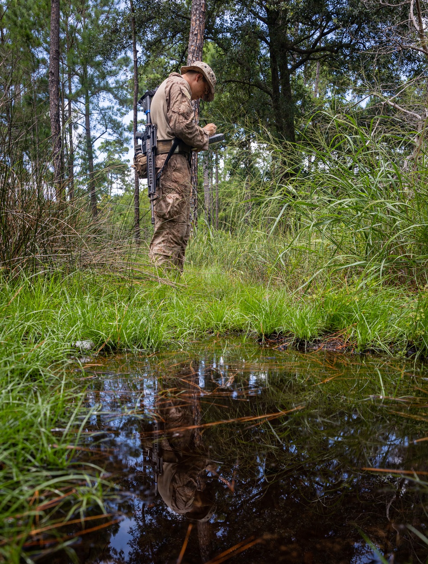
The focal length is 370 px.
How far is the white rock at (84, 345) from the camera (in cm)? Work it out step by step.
Endpoints: (72, 345), (94, 343)
Actual size ≈ 11.4 cm
Apparent size = √((94 − 72)² + (345 − 343)²) = 22 px
Distance from the camera = focal length × actual size ÷ apparent size = 370 × 11.4 ÷ 22 = 191.7 cm
